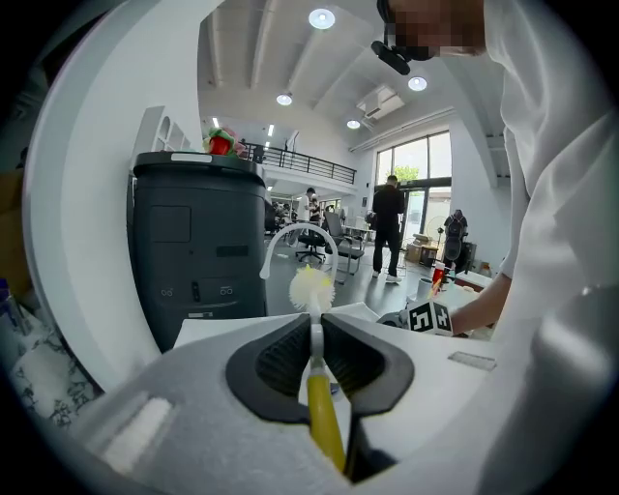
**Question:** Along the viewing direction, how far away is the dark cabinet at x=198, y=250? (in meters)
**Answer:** approx. 0.43 m

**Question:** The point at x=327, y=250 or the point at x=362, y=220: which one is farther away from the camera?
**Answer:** the point at x=362, y=220

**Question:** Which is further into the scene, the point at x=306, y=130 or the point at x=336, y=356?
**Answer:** the point at x=306, y=130

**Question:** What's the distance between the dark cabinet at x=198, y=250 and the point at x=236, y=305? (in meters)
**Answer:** approx. 0.27 m

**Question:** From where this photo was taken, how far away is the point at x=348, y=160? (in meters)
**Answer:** approx. 5.97 m

